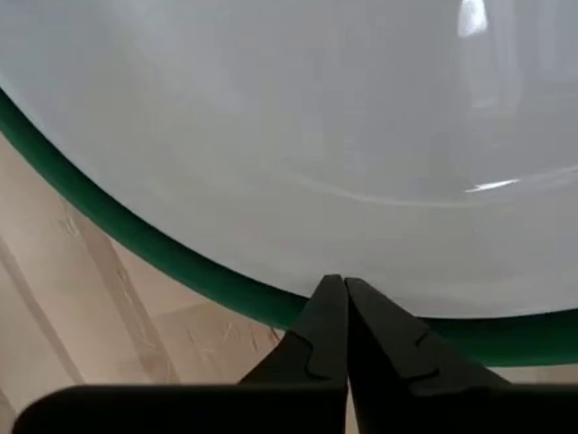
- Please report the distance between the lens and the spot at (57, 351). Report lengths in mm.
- approximately 160 millimeters
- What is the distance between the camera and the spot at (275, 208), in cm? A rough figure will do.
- approximately 12 centimeters
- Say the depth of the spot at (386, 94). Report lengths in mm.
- approximately 105 millimeters
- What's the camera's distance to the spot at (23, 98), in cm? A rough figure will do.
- approximately 12 centimeters
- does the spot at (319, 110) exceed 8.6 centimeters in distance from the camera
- yes
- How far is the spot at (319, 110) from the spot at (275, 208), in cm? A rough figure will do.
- approximately 3 centimeters
